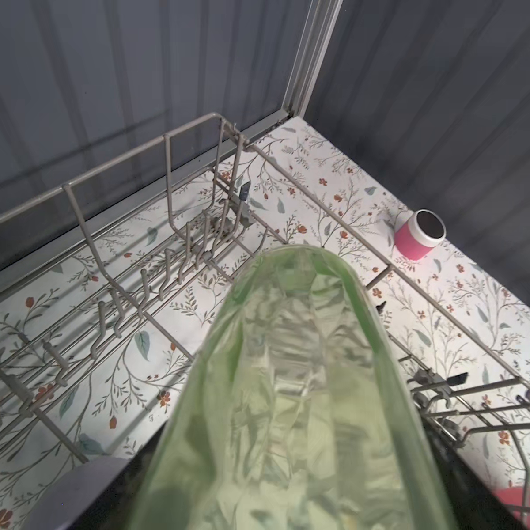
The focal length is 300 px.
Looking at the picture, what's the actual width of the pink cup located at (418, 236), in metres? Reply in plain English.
The true width of the pink cup located at (418, 236) is 0.058 m.
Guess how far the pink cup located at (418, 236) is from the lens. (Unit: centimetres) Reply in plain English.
From the viewpoint of this photo, the pink cup located at (418, 236) is 47.7 cm away.
